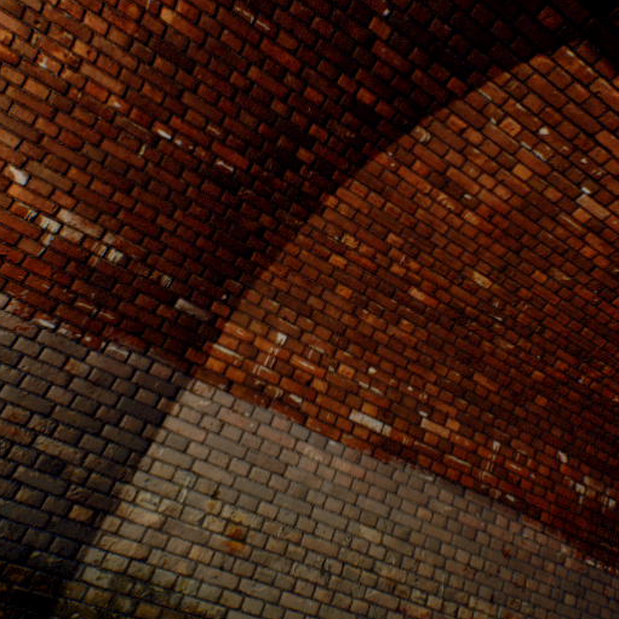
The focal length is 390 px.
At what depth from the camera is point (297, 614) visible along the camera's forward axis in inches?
113

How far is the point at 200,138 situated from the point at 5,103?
4.02 ft

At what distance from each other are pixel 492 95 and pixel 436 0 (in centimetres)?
68

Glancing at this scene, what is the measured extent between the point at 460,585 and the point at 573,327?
2.37m

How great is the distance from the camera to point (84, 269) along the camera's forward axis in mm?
2613

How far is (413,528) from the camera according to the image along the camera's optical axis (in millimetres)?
3217

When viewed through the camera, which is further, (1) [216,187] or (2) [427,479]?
(2) [427,479]

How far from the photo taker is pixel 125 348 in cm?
266

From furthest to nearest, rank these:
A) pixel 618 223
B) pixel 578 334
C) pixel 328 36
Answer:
1. pixel 578 334
2. pixel 618 223
3. pixel 328 36

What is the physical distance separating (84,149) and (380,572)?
12.3ft

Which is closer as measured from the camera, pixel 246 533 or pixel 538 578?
pixel 246 533

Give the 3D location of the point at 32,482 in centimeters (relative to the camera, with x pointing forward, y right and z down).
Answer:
(244, -165, 102)

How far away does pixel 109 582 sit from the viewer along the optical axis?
8.26 ft

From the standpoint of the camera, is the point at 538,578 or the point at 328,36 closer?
the point at 328,36

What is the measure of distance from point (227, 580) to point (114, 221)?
2530 mm

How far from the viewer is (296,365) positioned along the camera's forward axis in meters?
3.02

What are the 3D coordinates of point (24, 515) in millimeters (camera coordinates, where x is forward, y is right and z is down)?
(2412, -1658, 1188)

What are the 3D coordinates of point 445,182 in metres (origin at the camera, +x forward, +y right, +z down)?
(2.84, 1.03, -0.97)

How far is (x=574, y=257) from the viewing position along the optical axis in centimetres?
312

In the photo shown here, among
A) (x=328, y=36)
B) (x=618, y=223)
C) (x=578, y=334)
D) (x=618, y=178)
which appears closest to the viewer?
(x=328, y=36)

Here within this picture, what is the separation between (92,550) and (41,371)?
1.13 metres

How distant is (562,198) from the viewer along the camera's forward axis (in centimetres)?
283

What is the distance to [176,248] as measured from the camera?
2.78 meters
